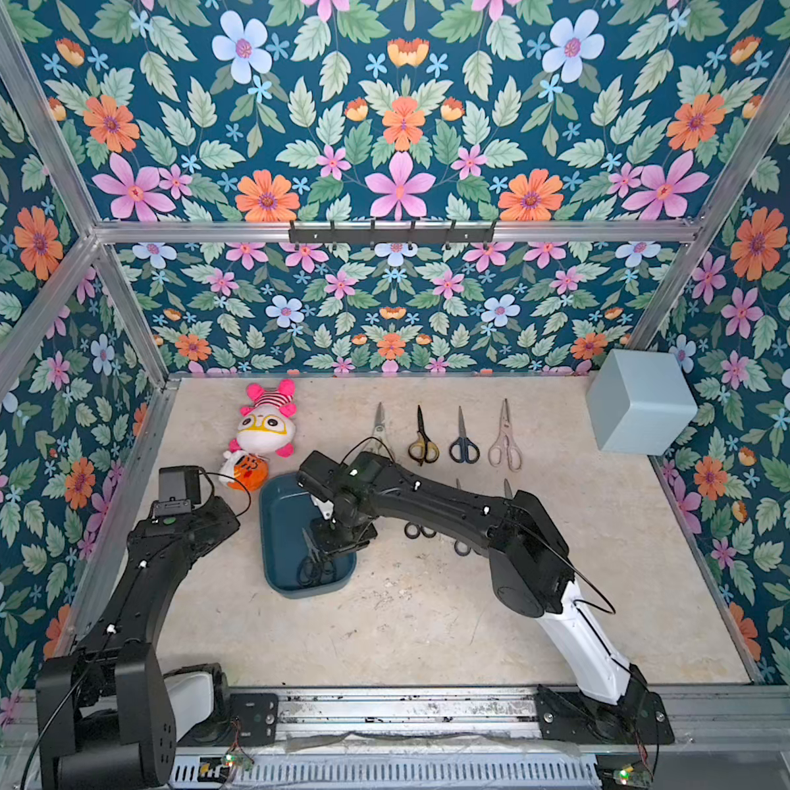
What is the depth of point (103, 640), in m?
0.44
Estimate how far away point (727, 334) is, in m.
0.91
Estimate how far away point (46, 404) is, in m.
0.86
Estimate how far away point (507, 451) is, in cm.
108.4
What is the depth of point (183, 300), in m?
1.10
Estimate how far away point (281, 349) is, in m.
1.22
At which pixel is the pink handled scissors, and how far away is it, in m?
(505, 450), 1.086 m
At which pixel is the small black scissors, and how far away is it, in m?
(464, 449), 1.081 m
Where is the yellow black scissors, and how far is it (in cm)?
(424, 449), 107.4 cm
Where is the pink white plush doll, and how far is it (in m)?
(265, 428), 1.031 m
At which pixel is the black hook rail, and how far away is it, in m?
(333, 236), 0.942 m
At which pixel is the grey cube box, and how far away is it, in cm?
(640, 402), 96.9 cm
